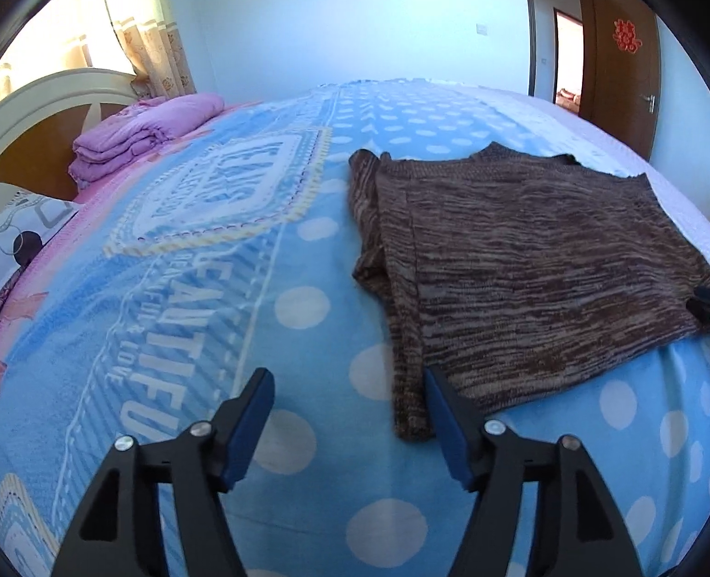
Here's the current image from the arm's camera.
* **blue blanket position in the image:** (307,309)
